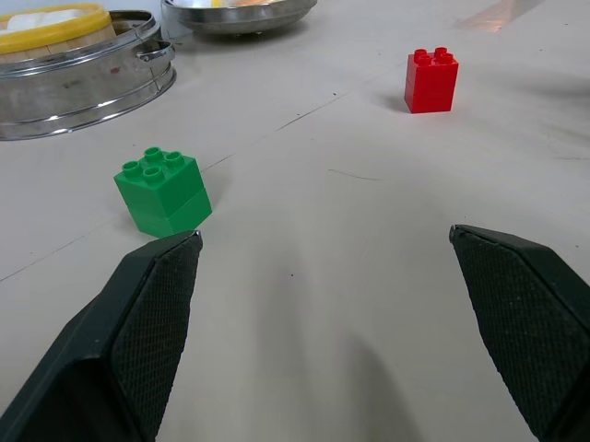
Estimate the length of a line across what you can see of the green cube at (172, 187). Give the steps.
True size ~ 4.3 cm
Edge pixels: (128, 208), (199, 175)
Apparent size = sqrt((199 - 128)**2 + (208 - 175)**2) = 78 px
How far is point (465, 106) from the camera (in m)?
0.29
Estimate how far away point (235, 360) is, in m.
0.14
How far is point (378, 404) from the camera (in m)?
0.12
